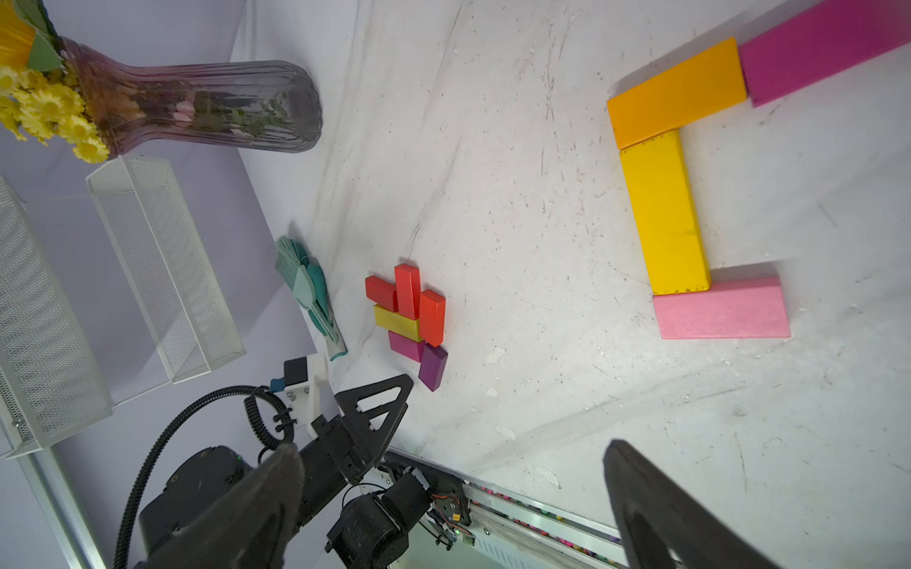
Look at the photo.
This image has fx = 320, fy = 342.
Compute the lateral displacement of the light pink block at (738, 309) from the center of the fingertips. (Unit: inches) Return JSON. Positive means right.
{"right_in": 6.5}
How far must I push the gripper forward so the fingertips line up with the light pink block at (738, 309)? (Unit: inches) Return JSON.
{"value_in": 3.7}
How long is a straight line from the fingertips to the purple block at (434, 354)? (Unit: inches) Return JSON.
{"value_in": 11.7}
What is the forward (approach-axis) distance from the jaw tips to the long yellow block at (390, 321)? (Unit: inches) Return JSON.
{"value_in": 11.9}
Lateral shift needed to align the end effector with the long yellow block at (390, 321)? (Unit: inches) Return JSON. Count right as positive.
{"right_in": -3.3}
